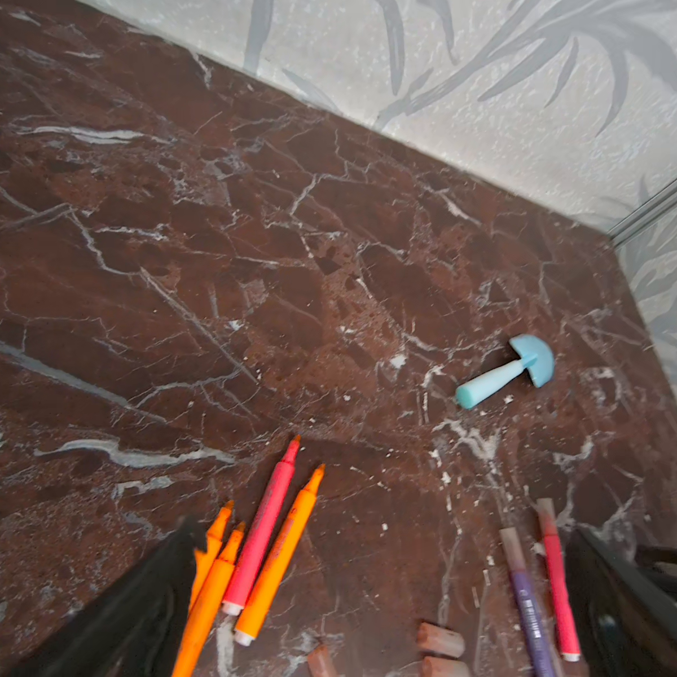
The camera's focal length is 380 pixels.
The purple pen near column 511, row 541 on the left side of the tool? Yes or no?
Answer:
no
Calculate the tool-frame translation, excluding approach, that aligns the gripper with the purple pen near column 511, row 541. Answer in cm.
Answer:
To line the gripper up with the purple pen near column 511, row 541 in its own frame, it should move 13.6 cm to the right and 25.5 cm down.
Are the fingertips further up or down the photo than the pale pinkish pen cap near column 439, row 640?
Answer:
The fingertips are further up in the photo.
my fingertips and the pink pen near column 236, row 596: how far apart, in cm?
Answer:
Something like 22.1 cm.
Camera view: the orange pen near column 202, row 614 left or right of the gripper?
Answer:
Left!
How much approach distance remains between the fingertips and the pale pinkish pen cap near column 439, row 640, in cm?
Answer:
About 10.9 cm along the axis.
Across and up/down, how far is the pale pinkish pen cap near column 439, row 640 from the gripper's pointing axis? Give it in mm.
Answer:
It's 51 mm to the right and 254 mm down.
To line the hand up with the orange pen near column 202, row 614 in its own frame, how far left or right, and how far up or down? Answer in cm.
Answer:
The in-plane displacement from the gripper axis to the orange pen near column 202, row 614 amounts to 11.3 cm to the left and 17.4 cm down.
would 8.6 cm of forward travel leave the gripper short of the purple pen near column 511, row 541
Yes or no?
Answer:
yes
